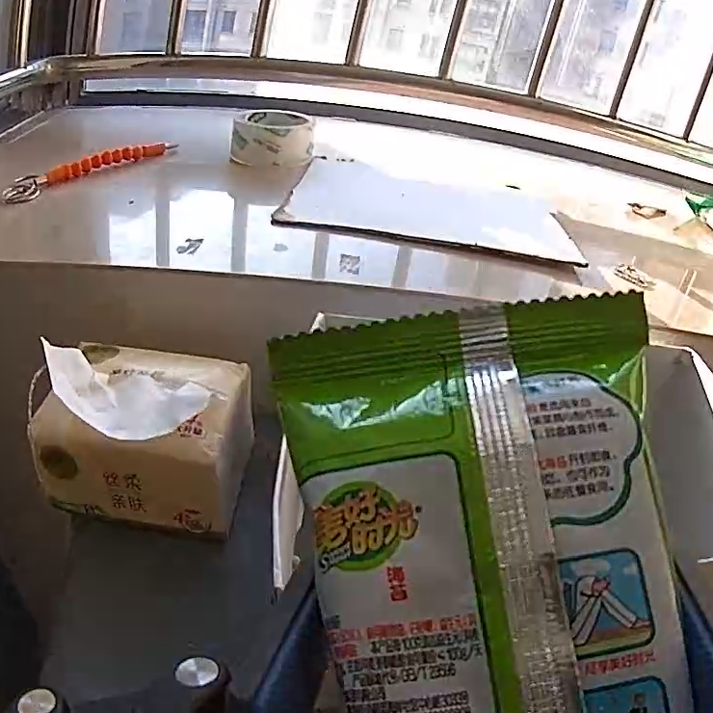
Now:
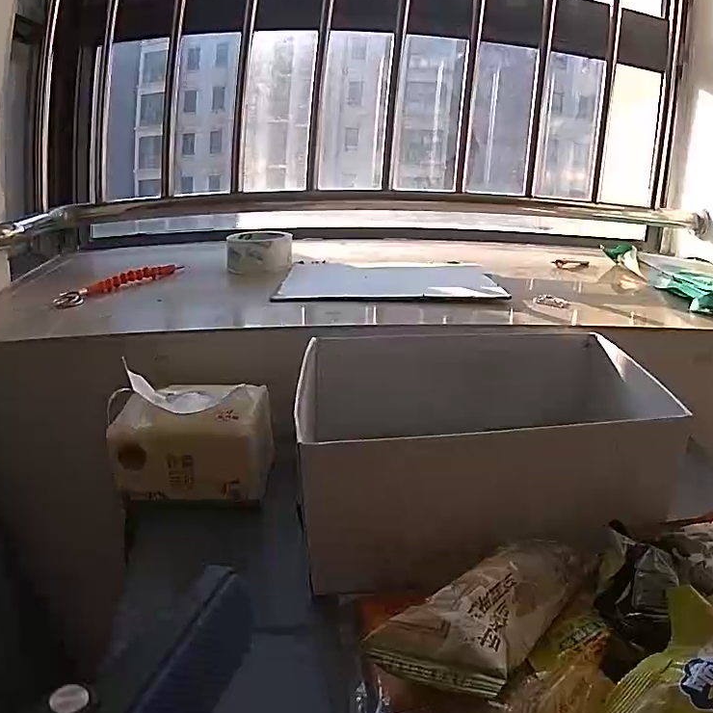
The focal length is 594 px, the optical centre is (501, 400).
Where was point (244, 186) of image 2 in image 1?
[270, 47]
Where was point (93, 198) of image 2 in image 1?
[89, 46]
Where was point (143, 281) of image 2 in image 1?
[121, 165]
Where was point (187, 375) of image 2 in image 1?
[152, 327]
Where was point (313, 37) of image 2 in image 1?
out of view
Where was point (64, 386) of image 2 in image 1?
out of view
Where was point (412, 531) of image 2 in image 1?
hidden
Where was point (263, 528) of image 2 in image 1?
[228, 576]
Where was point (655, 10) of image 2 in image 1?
out of view
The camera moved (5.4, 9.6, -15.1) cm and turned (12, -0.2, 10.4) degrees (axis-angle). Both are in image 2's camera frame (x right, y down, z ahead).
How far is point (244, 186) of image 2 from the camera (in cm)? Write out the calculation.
In image 1: (270, 47)
Lens distortion: too large to triangulate
Estimated depth ~ 87.4 cm
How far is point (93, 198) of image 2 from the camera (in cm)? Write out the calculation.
In image 1: (89, 46)
Lens distortion: too large to triangulate
Estimated depth ~ 81.8 cm
